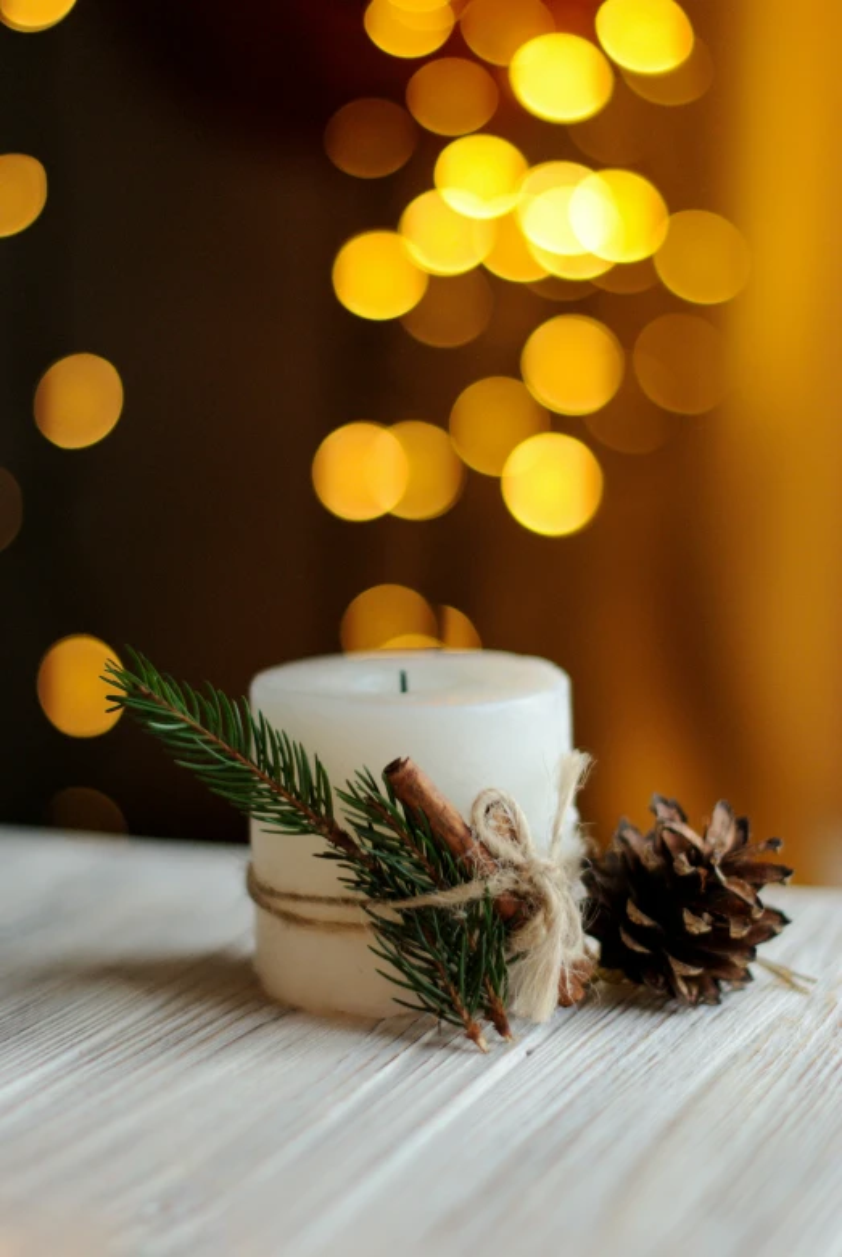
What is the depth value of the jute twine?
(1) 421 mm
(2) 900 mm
1
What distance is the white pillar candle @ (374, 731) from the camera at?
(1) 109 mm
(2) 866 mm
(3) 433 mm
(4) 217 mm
3
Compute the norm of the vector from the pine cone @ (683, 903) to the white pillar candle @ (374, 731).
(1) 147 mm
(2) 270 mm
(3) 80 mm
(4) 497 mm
3
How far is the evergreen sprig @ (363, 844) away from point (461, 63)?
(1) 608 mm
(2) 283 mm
2
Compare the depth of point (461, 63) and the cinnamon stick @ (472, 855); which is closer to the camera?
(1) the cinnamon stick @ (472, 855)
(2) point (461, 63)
1
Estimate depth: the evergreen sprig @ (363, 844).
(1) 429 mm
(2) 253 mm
1
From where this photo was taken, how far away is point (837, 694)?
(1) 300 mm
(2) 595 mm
2
